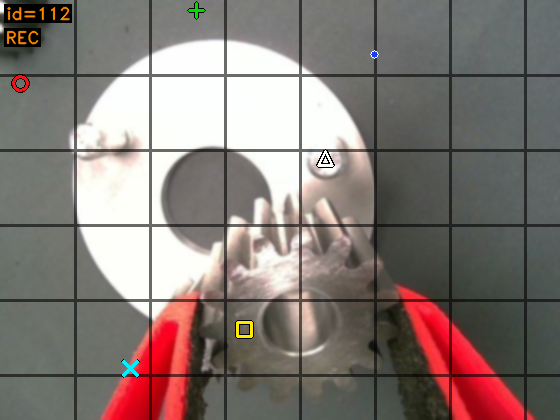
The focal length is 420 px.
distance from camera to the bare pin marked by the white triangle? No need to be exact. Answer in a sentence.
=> In camera coordinates, the bare pin marked by the white triangle has a depth of 150 millimeters.
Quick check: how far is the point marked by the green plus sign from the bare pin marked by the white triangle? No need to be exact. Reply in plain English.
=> Straight-line distance, the point marked by the green plus sign to the bare pin marked by the white triangle: 85 millimeters.
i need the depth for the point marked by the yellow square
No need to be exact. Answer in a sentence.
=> The photo places the point marked by the yellow square at a depth of 84 millimeters.
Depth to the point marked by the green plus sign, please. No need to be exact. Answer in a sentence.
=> From the lens, the point marked by the green plus sign is about 170 millimeters away.
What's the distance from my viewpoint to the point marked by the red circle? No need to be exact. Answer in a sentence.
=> The point marked by the red circle has a depth from the camera of 185 millimeters.
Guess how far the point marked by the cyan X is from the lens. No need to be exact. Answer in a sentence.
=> The camera is separated from the point marked by the cyan X by 73 millimeters.
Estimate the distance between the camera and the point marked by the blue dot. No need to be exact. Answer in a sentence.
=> The photo places the point marked by the blue dot at a depth of 168 millimeters.
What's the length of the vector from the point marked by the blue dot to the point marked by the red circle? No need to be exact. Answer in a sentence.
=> The direct distance between the point marked by the blue dot and the point marked by the red circle works out to 161 millimeters.
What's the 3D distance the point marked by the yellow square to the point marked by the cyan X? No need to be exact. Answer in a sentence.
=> Between the point marked by the yellow square and the point marked by the cyan X, the distance is 23 millimeters.
